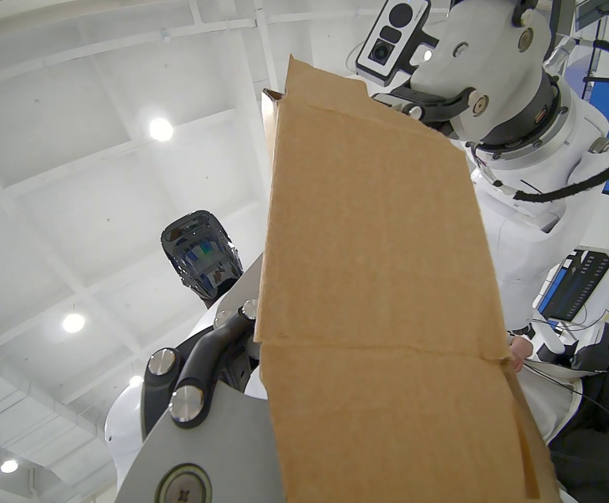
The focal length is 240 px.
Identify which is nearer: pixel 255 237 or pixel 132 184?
pixel 132 184

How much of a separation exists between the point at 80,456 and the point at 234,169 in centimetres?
517.9

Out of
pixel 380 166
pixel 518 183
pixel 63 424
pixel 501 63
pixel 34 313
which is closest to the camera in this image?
pixel 380 166

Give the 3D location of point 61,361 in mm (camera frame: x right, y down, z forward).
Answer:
(-3253, 1482, 2928)

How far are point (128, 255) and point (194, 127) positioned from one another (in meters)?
1.745

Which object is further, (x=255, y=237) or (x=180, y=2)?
(x=255, y=237)

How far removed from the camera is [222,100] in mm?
2702

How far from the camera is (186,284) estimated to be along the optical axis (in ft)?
1.719

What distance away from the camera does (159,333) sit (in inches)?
133.72

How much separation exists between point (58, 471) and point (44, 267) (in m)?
3.782

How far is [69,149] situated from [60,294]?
1.692 metres

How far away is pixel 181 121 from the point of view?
2577 millimetres

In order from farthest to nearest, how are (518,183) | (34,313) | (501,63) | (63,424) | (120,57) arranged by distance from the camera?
1. (63,424)
2. (34,313)
3. (120,57)
4. (518,183)
5. (501,63)

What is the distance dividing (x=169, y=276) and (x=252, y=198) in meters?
1.535

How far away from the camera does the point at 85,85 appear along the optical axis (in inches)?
79.57

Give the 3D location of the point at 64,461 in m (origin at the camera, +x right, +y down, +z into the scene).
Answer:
(-3.870, 3.427, 3.401)

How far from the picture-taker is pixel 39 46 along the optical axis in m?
1.714

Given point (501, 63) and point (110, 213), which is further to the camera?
point (110, 213)

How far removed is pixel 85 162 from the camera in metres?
2.257

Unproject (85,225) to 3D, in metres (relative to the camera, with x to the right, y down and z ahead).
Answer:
(-2.468, -0.278, 2.482)

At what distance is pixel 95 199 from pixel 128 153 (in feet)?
2.049

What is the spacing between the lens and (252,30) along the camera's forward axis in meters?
2.492

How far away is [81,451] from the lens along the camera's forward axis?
136.68 inches
